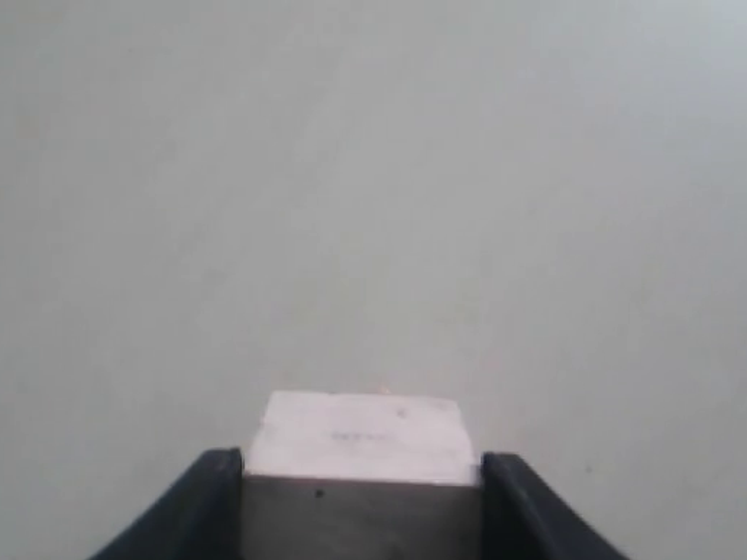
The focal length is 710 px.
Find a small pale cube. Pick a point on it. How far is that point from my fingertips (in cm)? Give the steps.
Where the fingertips would meet: at (370, 504), depth ≈ 12.0 cm
Small pale cube: at (361, 502), depth ≈ 9.8 cm
Forward = object depth − fingertip depth = 9.8 − 12.0 = -2.2 cm
Right of the fingertips ≈ -0.2 cm
Down from the fingertips ≈ -0.6 cm
Distance = √(forward² + right² + down²) = √((-2.2)² + (-0.2)² + (-0.6)²) = 2.3 cm
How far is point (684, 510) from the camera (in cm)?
38.3
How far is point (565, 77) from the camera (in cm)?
42.4
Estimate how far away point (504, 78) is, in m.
0.424
